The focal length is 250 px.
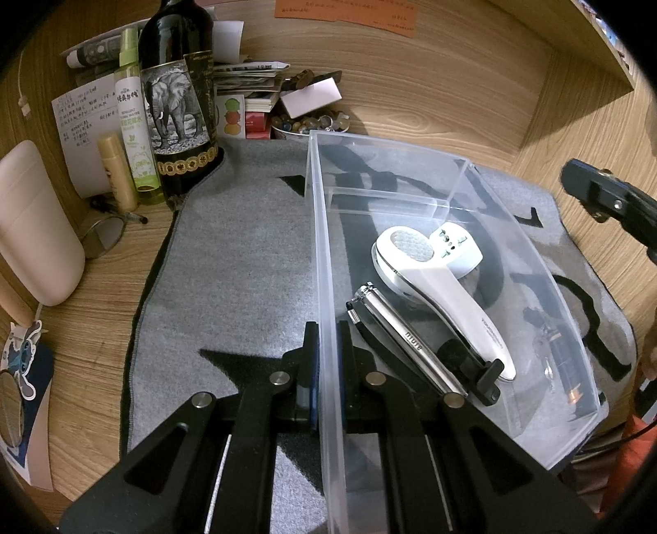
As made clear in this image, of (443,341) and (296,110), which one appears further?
(296,110)

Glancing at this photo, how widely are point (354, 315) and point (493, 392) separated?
0.379 ft

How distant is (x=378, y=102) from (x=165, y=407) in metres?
0.463

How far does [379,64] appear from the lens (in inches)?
11.54

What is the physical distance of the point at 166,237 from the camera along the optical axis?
0.205m

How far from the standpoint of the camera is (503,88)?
306 millimetres

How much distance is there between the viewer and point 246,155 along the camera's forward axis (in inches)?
10.43

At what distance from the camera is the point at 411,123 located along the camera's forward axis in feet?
1.236

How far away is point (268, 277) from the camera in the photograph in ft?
0.614

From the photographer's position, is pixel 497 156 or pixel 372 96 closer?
pixel 372 96

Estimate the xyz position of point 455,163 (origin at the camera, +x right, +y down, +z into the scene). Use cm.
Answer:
(12.7, -10.3, 21.5)

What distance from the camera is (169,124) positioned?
0.524 feet

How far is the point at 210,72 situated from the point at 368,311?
0.788ft

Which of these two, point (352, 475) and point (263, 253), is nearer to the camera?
point (352, 475)

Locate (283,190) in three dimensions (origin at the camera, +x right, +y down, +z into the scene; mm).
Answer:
(-47, -80, 254)

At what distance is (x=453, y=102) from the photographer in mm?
343

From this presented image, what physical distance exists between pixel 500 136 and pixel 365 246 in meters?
0.452

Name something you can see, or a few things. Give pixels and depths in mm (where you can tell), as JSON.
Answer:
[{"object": "beige mug", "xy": [33, 225]}, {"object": "green spray bottle", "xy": [135, 119], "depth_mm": 166}, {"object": "dark wine bottle", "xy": [176, 102], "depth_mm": 149}, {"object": "clear plastic bin", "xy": [410, 173]}, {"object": "white adapter", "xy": [459, 246], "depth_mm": 180}, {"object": "small yellow tube", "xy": [116, 173]}]
